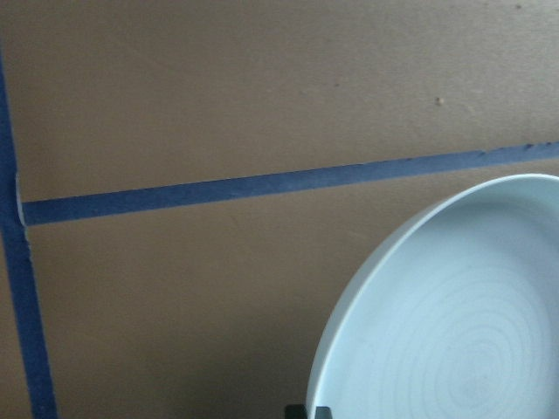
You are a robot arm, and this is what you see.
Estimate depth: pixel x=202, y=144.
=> 20.1 centimetres
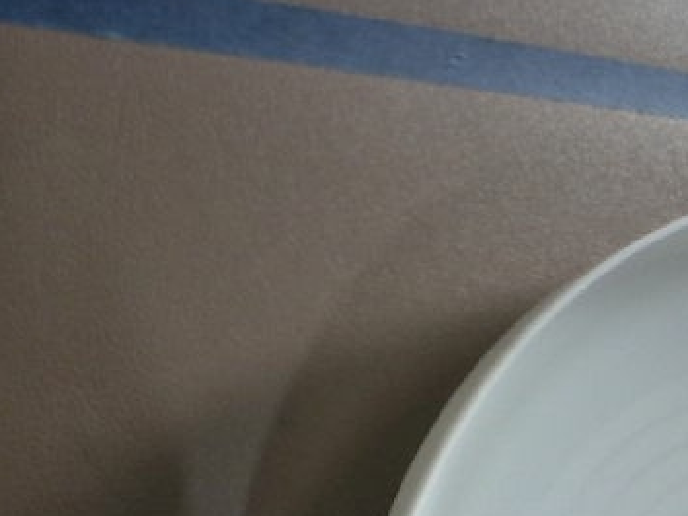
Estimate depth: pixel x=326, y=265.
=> 16.9 centimetres
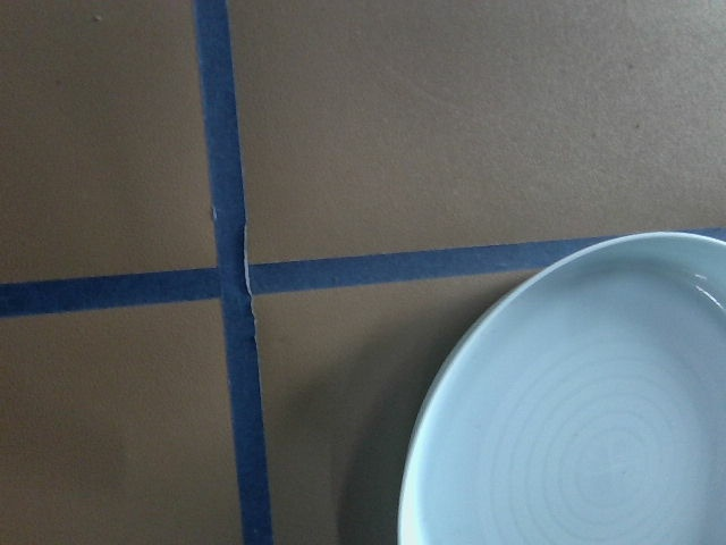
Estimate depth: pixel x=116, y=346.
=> 16.8 centimetres
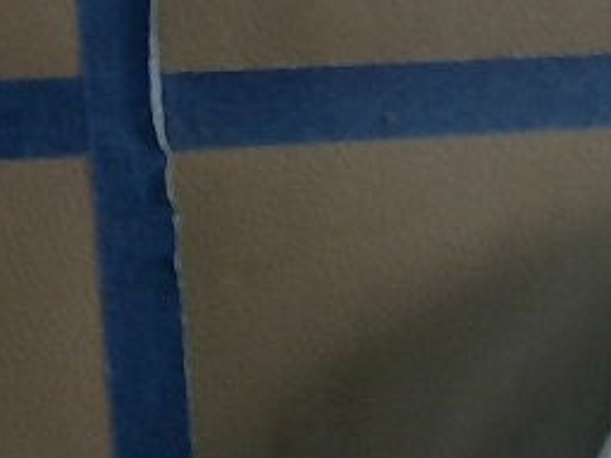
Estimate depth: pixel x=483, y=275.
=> 15.6 centimetres
